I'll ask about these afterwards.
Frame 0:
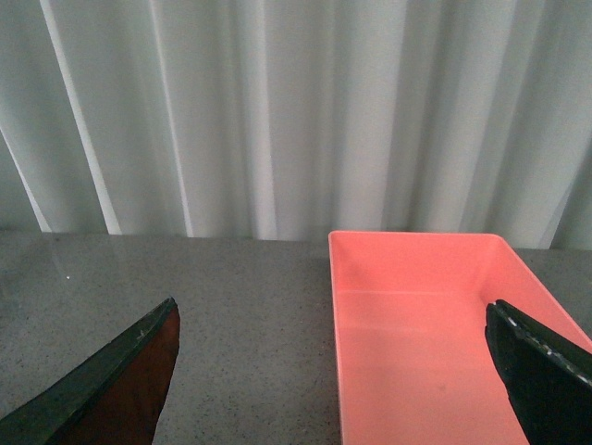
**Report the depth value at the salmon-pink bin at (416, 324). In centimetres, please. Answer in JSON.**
{"result_cm": 51}

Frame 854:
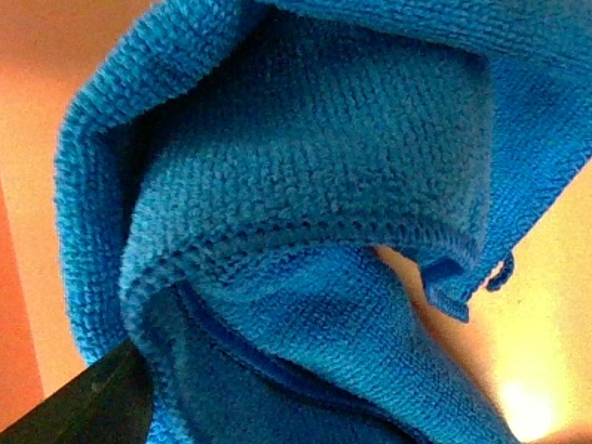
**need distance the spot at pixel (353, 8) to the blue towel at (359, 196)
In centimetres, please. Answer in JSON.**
{"result_cm": 3}

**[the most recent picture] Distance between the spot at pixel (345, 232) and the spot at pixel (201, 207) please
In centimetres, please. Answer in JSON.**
{"result_cm": 2}

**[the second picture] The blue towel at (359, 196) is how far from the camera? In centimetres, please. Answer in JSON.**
{"result_cm": 8}

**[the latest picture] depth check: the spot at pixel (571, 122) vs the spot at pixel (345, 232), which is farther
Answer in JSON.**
{"result": "spot at pixel (571, 122)"}

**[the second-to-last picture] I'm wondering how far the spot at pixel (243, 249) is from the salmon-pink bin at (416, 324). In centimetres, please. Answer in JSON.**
{"result_cm": 33}

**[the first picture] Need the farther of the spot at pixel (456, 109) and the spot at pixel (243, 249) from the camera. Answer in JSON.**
{"result": "spot at pixel (243, 249)"}

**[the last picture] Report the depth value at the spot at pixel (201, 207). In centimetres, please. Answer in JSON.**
{"result_cm": 9}

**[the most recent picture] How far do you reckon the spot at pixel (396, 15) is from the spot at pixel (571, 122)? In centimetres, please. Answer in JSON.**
{"result_cm": 8}

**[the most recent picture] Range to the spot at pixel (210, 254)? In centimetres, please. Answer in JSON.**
{"result_cm": 8}

